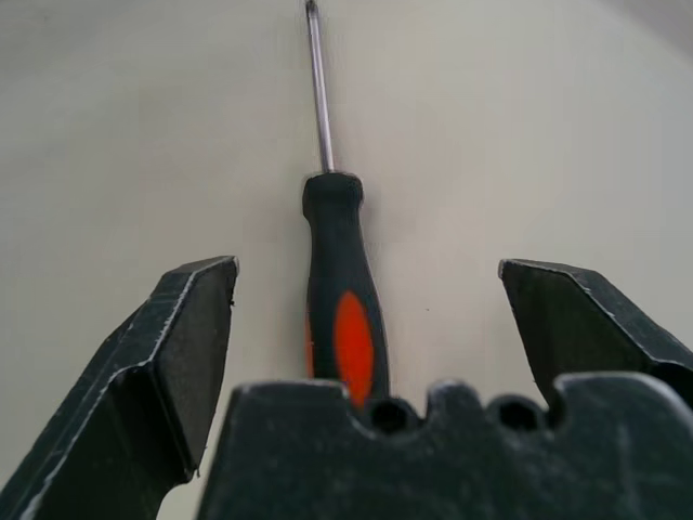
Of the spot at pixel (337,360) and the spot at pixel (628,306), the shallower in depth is the spot at pixel (628,306).
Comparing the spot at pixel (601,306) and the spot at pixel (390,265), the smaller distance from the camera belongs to the spot at pixel (601,306).
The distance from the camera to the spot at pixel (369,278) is 13.2 centimeters.
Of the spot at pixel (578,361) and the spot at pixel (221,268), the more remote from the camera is the spot at pixel (221,268).
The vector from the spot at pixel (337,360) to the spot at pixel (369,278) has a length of 2.8 centimeters.
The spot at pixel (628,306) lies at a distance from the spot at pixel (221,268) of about 7.6 centimeters.
